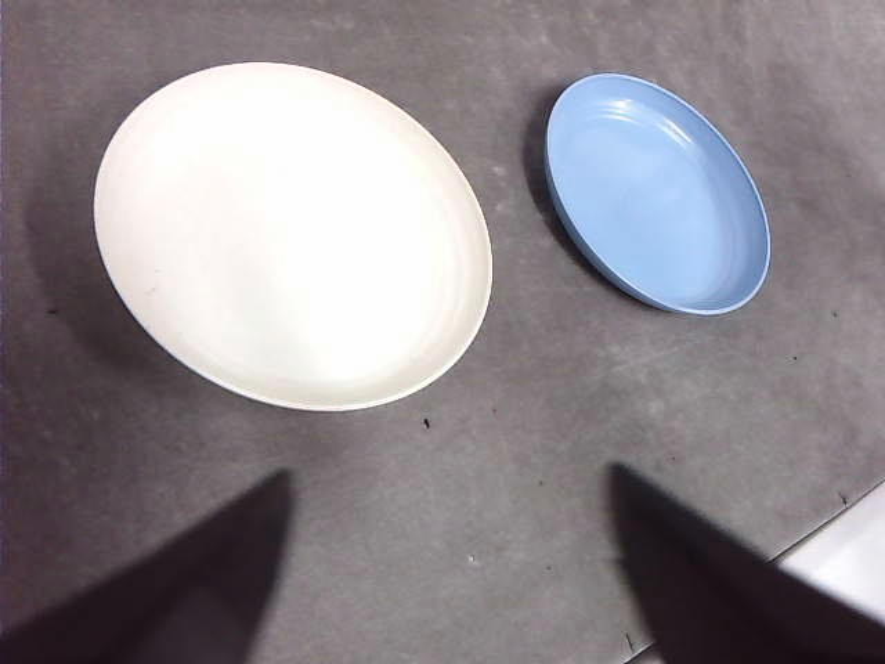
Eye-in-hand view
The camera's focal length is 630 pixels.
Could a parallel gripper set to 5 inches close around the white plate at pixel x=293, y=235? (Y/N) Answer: N
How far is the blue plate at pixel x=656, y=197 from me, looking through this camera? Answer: It's roughly 19.1 inches from the lens.
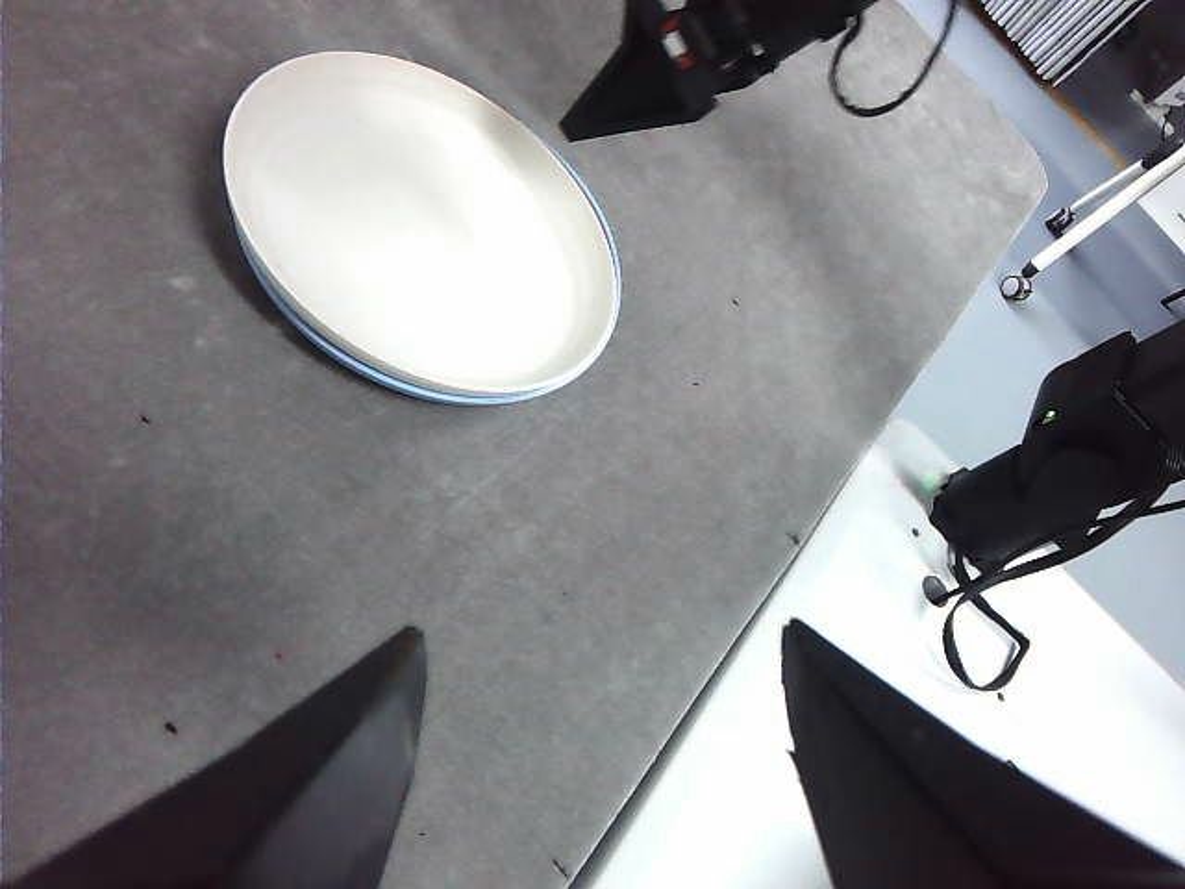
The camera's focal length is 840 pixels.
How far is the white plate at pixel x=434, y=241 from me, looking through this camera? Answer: It's roughly 17.6 inches from the lens.
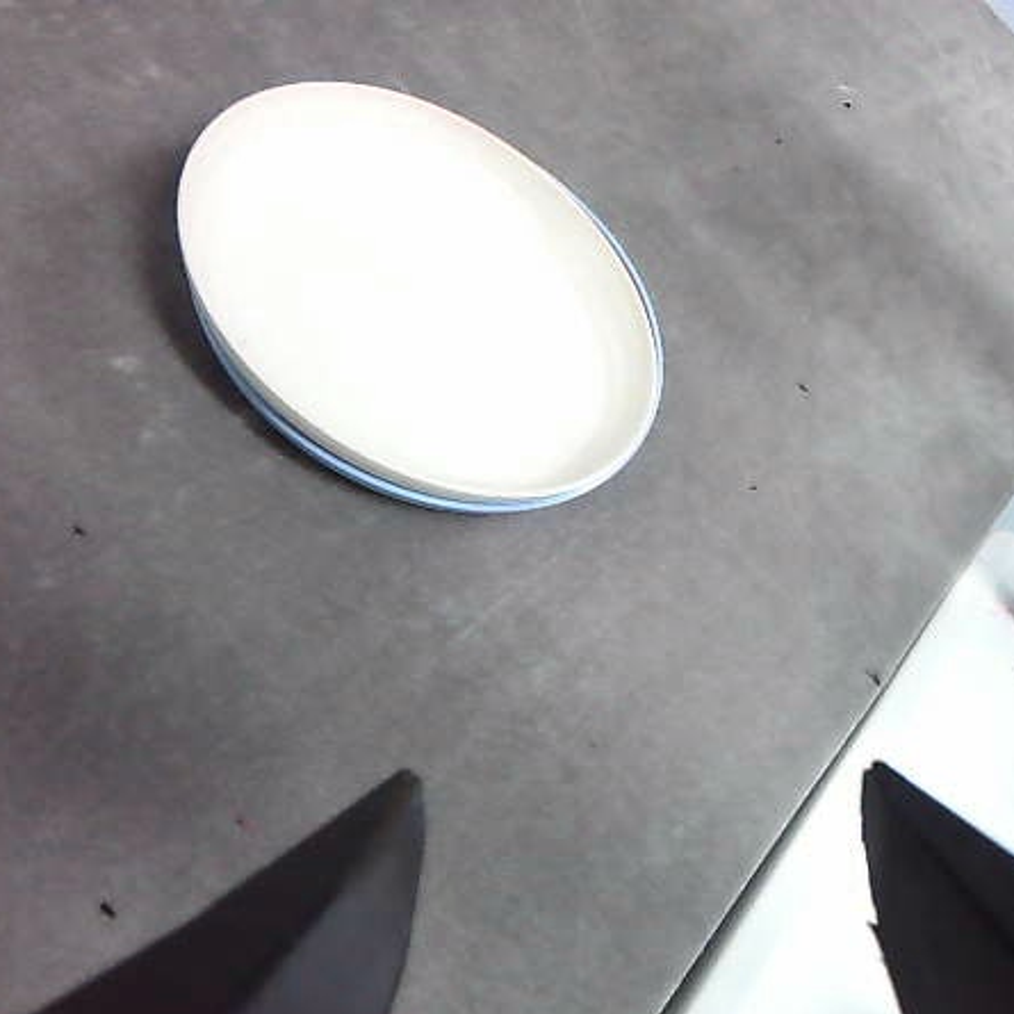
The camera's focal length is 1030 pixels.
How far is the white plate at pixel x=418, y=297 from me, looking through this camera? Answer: It's roughly 17.7 inches from the lens.
